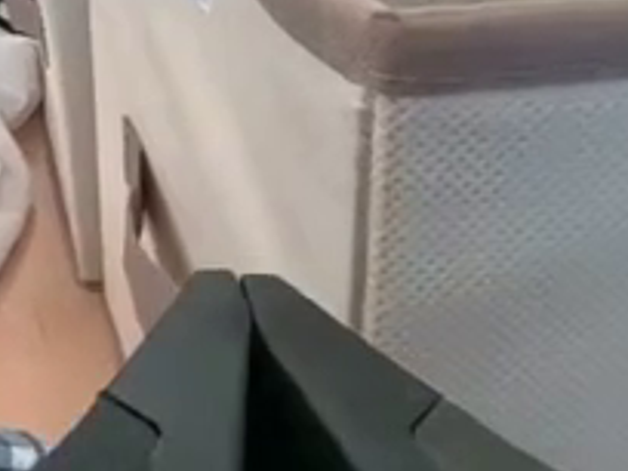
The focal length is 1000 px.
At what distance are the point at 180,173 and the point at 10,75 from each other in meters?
0.398

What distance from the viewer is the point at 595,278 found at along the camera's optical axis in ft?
0.450

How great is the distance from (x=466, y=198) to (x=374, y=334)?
0.022 meters

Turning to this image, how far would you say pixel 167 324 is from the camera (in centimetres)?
8.9

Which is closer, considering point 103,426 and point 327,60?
point 103,426

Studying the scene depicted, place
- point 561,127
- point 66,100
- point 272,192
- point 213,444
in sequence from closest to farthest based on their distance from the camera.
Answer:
1. point 213,444
2. point 561,127
3. point 272,192
4. point 66,100

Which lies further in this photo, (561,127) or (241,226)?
(241,226)

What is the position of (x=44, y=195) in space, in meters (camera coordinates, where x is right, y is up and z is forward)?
(-0.153, 0.022, 0.551)

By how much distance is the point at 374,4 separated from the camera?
11.8 centimetres

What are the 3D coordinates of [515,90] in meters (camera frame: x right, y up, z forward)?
(0.023, 0.017, 0.122)

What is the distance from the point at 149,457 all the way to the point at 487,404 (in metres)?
0.085

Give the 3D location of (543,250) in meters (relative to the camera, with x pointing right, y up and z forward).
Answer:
(0.028, -0.002, 0.133)

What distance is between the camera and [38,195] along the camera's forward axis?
0.551 m

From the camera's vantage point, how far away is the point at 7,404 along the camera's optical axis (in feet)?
1.279

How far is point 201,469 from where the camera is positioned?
0.064 meters

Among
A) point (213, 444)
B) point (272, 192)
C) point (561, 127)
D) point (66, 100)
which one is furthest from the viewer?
point (66, 100)

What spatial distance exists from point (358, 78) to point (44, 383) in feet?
1.032

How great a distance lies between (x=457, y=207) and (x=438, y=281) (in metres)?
0.010

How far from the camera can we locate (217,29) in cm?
18.6

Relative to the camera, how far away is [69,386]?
15.81 inches

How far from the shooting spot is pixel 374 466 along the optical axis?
0.067 metres

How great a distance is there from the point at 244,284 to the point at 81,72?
34.1 cm
